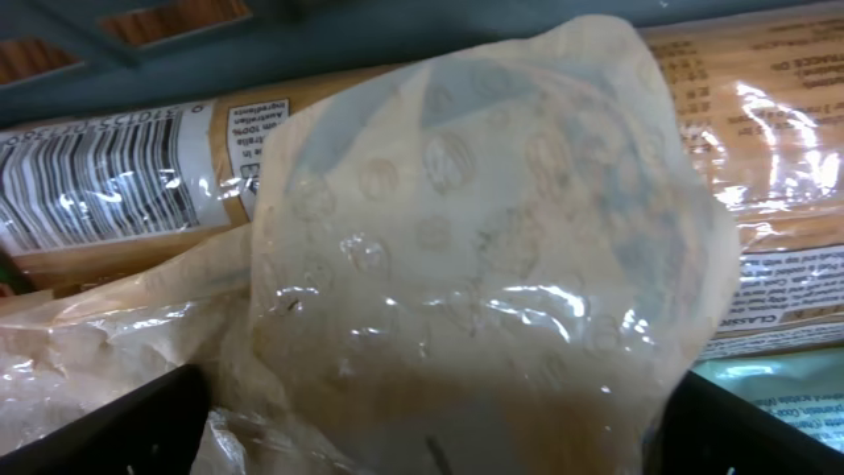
Distance between end-effector fingertips and the teal packet at (x=789, y=383), in centimetres? Round it.
=> 8
